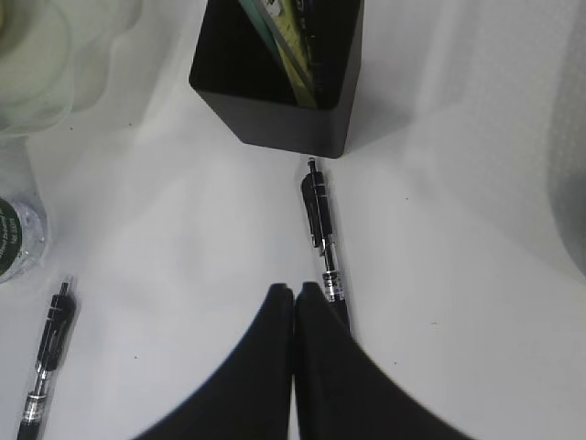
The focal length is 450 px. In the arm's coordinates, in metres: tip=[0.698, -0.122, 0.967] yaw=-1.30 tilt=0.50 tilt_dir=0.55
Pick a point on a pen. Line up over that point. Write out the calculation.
Pen: pixel (314, 192)
Spot straight below the gripper: (324, 253)
Offset right in the image ≈ -0.007 m
Offset up in the image ≈ 0.041 m
Image right, in the arm's axes = (cos(yaw), sin(yaw)) = (cos(-1.30), sin(-1.30)) = (0.267, -0.964)
Image up, in the arm's axes = (-sin(yaw), cos(yaw)) = (0.964, 0.267)
Move = offset right × image right + offset up × image up = -0.007 × (0.267, -0.964) + 0.041 × (0.964, 0.267) = (0.038, 0.018) m
Goal = tip + move = (0.698, -0.122) + (0.038, 0.018) = (0.736, -0.104) m
Distance to move = √(0.038² + 0.018²) = 0.042 m
Lined up to begin with (within 0.02 m)? 0.042 ≥ 0.02, so no
